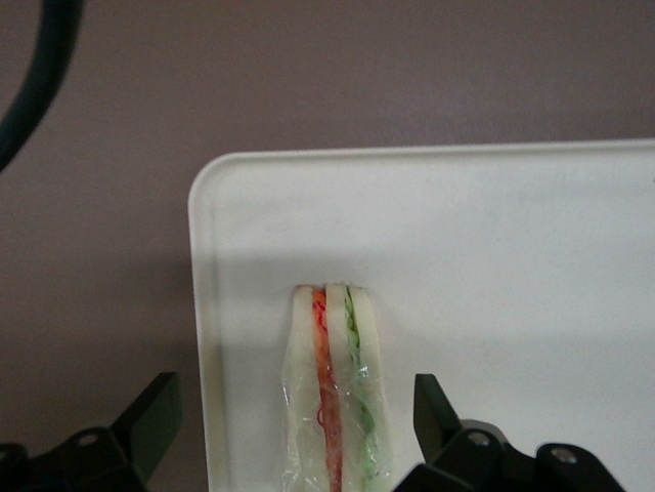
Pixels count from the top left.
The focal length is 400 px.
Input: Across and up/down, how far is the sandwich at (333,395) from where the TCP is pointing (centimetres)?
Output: 1.4 centimeters to the right, 3.1 centimeters down
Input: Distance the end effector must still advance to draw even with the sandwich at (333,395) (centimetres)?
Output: 4.3 centimeters
